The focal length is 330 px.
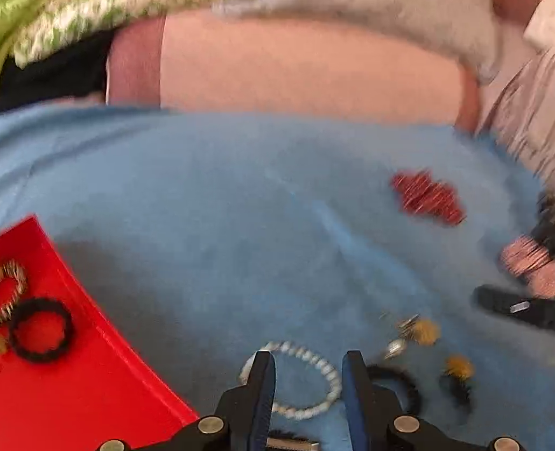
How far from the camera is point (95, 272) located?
240 millimetres

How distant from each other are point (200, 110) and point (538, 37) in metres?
0.802

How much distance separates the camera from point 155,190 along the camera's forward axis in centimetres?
33.2

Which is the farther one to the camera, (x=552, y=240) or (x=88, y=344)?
(x=552, y=240)

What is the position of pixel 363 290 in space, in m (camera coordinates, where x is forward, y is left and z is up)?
(0.274, -0.074, -0.056)

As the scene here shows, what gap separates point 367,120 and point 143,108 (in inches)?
16.29

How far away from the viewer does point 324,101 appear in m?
0.580

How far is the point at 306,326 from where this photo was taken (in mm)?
237

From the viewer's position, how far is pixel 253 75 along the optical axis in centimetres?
52.6

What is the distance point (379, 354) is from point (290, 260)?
0.110 metres

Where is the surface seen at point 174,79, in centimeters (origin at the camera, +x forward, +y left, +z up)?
(49.6, 17.3, 24.6)

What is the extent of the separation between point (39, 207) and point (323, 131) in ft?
1.388

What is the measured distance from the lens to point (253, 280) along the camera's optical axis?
26.3 cm

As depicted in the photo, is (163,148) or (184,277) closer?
(184,277)

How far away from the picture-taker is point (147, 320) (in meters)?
0.218

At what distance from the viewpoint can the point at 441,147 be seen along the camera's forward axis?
0.574 m

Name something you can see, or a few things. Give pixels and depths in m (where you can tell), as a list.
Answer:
- white bead bracelet (306, 390)
- black band (398, 384)
- black bracelet (41, 329)
- black hair clip (293, 445): 0.162 m
- blue blanket (204, 212): 0.317 m

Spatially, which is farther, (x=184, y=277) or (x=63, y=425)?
(x=184, y=277)
